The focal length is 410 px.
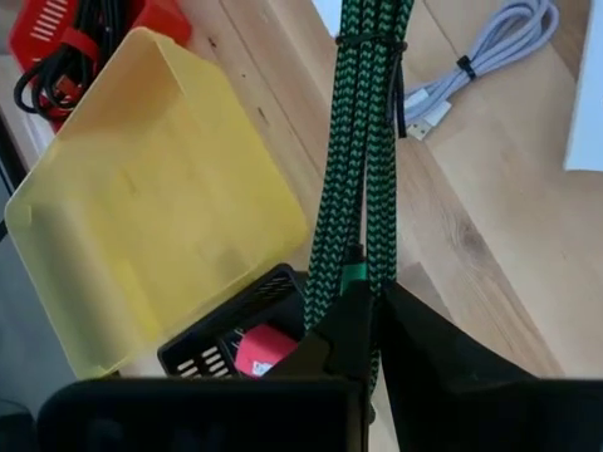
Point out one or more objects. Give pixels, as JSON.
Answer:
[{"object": "green braided cable", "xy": [363, 151]}, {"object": "pale coiled cable", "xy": [489, 57]}]

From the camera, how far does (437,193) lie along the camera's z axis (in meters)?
0.26

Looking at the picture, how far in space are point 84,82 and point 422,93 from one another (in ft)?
0.94

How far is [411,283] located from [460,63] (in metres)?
0.14

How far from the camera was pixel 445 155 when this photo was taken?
9.95 inches

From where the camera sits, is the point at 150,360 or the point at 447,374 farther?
the point at 150,360

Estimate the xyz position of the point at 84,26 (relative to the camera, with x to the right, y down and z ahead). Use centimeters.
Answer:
(-17.7, -16.3, 35.1)

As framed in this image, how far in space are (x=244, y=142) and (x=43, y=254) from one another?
0.817 ft

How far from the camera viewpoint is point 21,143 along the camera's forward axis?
0.50m

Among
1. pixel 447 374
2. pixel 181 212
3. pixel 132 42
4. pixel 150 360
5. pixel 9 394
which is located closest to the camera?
pixel 447 374

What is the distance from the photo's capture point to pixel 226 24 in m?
0.33

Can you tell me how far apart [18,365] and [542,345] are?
2811mm

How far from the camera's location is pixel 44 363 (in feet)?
7.28

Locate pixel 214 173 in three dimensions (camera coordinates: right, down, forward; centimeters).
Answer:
(-7.3, -4.4, 35.4)

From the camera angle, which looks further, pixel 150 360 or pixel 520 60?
pixel 150 360

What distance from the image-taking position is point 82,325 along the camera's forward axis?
40.0cm

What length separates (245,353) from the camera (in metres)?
0.31

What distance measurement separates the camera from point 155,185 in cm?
39.3
